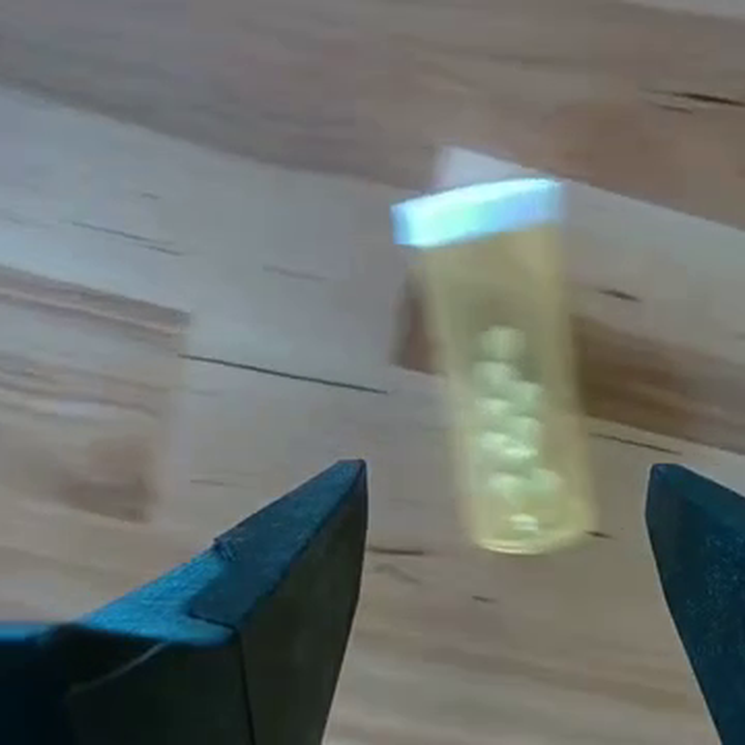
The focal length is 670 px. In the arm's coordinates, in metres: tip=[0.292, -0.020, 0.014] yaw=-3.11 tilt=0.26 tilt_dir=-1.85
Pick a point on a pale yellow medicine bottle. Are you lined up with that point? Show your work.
Pale yellow medicine bottle: pixel (503, 373)
Spot straight below the gripper: (501, 462)
Offset right in the image ≈ 0.001 m
Offset up in the image ≈ 0.018 m
Image right, in the arm's axes = (cos(yaw), sin(yaw)) = (cos(-3.11), sin(-3.11)) = (-1.000, -0.032)
Image up, in the arm's axes = (-sin(yaw), cos(yaw)) = (0.032, -1.000)
Move = offset right × image right + offset up × image up = 0.001 × (-1.000, -0.032) + 0.018 × (0.032, -1.000) = (0.000, -0.018) m
Goal = tip + move = (0.292, -0.020) + (0.000, -0.018) = (0.292, -0.038) m
Length of the move = √(0.000² + (-0.018)²) = 0.018 m
Lined up (within 0.02 m)? 0.018 < 0.02, so yes
